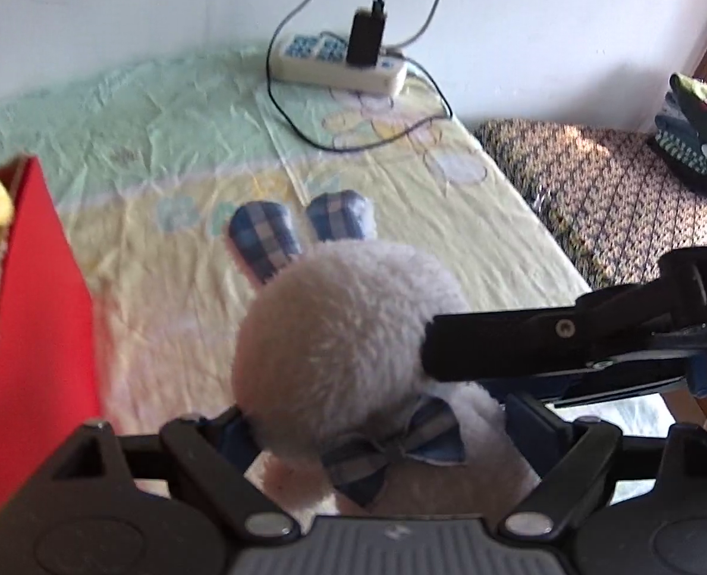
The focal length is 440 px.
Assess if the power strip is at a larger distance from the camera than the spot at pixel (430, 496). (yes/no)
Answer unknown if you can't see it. Yes
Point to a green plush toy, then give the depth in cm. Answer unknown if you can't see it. unknown
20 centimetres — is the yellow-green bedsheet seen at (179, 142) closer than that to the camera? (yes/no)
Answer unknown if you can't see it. No
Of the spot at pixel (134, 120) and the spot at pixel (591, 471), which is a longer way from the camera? spot at pixel (134, 120)
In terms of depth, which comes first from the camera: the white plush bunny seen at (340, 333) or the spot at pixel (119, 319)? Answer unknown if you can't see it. white plush bunny seen at (340, 333)
